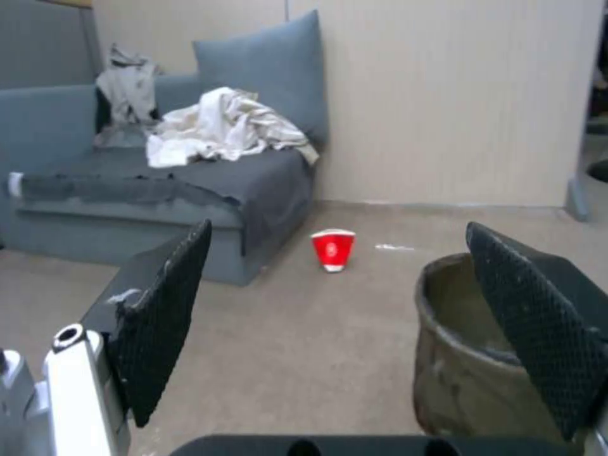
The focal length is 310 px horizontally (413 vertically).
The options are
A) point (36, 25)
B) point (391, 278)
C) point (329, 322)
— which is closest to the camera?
point (329, 322)

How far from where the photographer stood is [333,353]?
76.9cm

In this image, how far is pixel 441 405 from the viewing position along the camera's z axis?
441mm

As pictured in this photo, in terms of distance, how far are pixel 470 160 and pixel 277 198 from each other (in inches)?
37.52

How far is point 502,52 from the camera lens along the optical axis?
1.315 metres

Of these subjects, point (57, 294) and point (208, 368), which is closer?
point (208, 368)

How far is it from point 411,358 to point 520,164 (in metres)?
1.086

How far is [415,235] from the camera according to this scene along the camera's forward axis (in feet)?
4.261

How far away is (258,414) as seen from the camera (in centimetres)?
62.5

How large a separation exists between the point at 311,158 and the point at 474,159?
0.771m

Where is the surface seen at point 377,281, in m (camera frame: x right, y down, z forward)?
(0.241, 0.125, 1.035)

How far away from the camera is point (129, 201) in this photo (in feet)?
3.567

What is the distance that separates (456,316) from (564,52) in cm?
123.8

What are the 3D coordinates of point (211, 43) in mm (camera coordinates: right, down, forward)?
(-445, -671, 1470)

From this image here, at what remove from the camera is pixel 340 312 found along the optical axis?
0.908 m

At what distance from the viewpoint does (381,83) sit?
57.93 inches

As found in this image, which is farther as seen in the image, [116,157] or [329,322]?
[116,157]

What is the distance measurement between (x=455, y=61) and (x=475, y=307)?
110.4 centimetres

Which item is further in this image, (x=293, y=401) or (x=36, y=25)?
(x=36, y=25)

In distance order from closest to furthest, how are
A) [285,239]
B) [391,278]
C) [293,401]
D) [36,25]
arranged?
[293,401]
[391,278]
[285,239]
[36,25]

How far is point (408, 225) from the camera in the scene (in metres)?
1.387

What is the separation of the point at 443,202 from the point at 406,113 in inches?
14.98

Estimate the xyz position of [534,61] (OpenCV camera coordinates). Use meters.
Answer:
(0.960, -0.535, 1.297)
